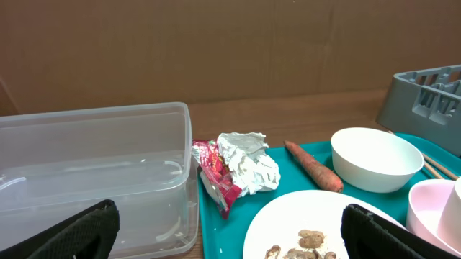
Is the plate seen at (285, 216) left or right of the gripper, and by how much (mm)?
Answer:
About 66 mm to the right.
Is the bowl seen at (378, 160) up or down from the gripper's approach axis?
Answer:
Move down.
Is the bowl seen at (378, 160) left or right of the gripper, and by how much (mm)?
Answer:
About 231 mm to the right.
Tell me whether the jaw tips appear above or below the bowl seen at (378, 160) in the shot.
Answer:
In the shot, the jaw tips are below the bowl seen at (378, 160).
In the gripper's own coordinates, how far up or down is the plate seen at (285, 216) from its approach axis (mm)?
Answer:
Go 145 mm down.
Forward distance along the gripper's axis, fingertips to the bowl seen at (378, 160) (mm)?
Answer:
The bowl seen at (378, 160): 236 mm.
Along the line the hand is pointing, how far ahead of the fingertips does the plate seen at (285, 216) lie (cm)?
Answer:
Around 13.6 cm to go.
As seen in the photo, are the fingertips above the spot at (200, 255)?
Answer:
Yes.
